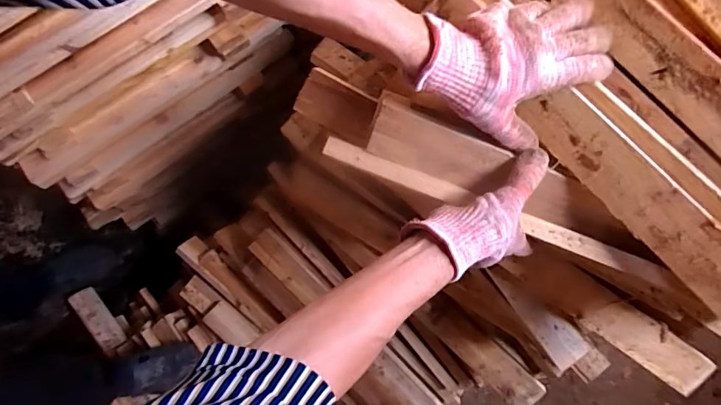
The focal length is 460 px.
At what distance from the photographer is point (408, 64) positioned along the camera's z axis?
36.1cm

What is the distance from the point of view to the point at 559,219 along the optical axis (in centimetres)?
45.8

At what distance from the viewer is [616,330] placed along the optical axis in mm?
555

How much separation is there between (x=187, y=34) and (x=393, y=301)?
0.574 meters

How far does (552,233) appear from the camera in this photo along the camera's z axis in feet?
1.467

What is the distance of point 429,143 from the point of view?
1.457 ft

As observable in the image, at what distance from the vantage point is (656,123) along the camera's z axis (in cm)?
42.4

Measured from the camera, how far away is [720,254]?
1.263 feet

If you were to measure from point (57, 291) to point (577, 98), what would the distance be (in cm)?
112.9

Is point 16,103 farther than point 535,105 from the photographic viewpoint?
Yes

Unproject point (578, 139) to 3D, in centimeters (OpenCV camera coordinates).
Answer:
(20.1, -5.8, 42.0)

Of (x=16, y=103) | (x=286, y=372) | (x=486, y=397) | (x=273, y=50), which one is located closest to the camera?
(x=286, y=372)

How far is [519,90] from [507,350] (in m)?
0.473

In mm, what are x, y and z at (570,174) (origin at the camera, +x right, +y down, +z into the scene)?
(200, -27, 434)

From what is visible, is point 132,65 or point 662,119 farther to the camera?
point 132,65

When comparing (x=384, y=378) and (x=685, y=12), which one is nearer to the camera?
(x=685, y=12)

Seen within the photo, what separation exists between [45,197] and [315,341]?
113.2cm

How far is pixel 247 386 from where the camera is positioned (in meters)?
0.293

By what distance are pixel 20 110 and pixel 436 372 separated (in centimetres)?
73.9

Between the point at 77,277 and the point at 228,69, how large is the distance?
0.607 metres

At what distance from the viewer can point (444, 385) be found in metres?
0.791

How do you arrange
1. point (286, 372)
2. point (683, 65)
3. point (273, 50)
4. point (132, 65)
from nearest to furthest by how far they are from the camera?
point (286, 372) < point (683, 65) < point (132, 65) < point (273, 50)

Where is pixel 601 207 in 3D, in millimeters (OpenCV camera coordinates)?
(237, 5, 447)
